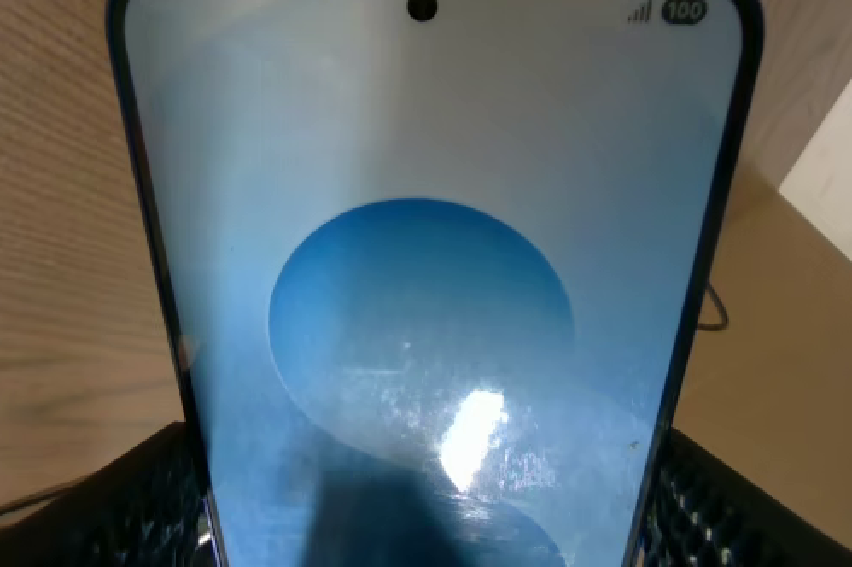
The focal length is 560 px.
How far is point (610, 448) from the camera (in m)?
0.087
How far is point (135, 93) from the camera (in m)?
0.071
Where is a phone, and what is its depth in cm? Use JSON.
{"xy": [434, 130], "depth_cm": 7.1}
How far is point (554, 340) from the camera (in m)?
0.081
